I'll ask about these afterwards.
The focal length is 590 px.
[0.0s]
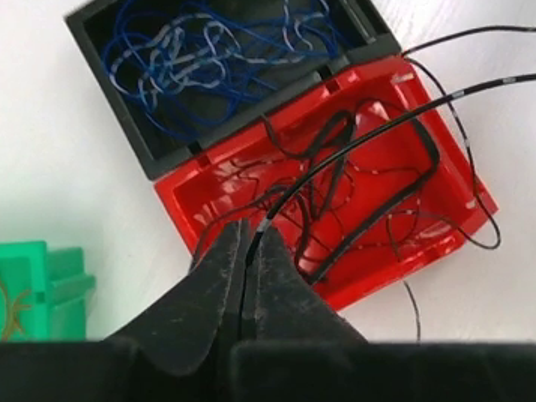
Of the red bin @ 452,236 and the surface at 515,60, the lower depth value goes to the red bin @ 452,236.
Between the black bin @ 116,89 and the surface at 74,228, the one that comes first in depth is the black bin @ 116,89.
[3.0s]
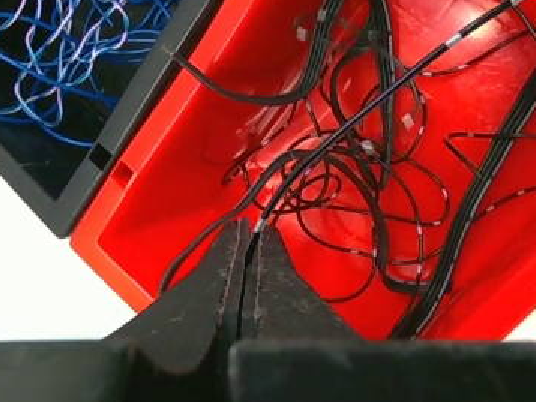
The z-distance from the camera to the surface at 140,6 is 24.5 centimeters.
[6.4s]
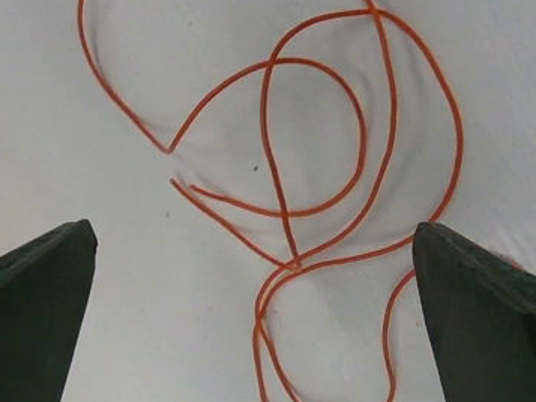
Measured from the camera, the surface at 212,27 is 20.7 centimeters away.
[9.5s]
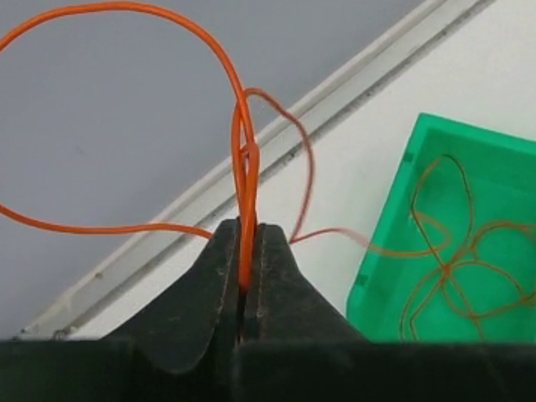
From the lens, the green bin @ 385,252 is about 39.6 centimeters away.
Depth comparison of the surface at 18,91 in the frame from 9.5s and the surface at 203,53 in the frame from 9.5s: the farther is the surface at 203,53 in the frame from 9.5s.
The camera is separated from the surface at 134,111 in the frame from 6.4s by 23.0 centimeters.
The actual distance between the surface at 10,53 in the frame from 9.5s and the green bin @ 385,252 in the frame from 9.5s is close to 26.4 centimeters.
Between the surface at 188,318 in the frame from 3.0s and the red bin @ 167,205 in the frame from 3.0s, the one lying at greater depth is the red bin @ 167,205 in the frame from 3.0s.
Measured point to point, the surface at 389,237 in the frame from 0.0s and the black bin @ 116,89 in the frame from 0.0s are 20.7 centimeters apart.
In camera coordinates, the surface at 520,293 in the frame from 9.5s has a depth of 41.7 centimeters.
